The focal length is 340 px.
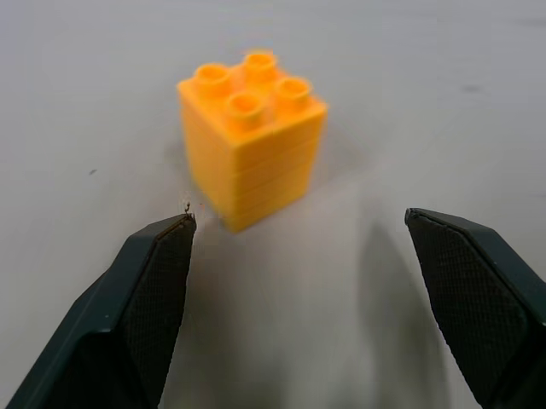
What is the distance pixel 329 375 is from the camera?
0.091 meters

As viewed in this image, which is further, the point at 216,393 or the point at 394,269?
the point at 394,269

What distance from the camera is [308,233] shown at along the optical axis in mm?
118

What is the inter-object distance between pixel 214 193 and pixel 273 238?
0.025 m

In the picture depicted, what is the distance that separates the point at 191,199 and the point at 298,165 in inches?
1.61

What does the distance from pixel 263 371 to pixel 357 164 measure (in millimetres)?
88

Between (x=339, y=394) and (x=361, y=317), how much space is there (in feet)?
0.073

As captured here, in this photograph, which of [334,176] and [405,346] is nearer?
[405,346]

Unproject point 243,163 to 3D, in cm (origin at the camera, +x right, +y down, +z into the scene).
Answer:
(-0.8, -1.1, 9.3)

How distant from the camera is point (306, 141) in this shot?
10.3 centimetres

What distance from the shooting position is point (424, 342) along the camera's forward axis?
0.097 meters

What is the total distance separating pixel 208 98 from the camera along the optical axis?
9.8 centimetres

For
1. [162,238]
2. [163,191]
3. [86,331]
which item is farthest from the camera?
[163,191]

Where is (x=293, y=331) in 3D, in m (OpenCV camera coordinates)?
(0.005, 0.037, 0.097)

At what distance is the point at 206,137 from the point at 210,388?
0.068 m

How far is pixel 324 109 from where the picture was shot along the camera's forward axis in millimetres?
98

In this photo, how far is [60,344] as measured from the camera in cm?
5.4

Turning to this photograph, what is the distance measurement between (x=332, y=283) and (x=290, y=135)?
48 mm

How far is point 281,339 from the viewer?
0.312 ft

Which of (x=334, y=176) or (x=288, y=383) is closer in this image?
(x=288, y=383)

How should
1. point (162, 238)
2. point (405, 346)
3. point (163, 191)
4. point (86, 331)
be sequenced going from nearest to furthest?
point (86, 331), point (162, 238), point (405, 346), point (163, 191)

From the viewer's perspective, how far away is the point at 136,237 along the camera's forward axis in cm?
7.5

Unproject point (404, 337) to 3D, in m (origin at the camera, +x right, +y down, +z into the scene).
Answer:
(0.038, 0.039, 0.098)
